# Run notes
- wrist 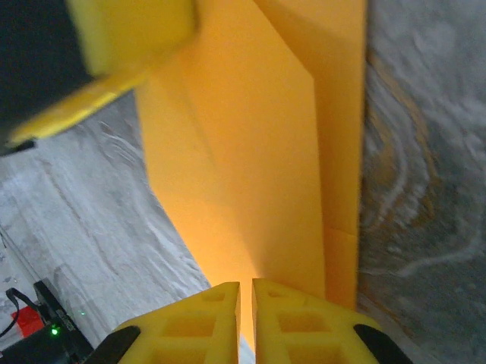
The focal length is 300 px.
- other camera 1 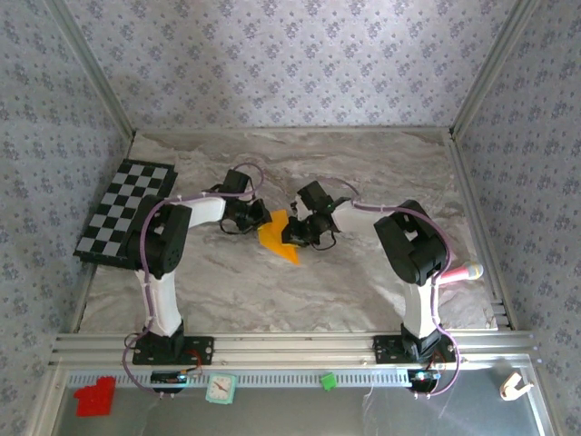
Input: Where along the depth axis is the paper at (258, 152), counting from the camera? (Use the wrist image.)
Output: Around 88 millimetres
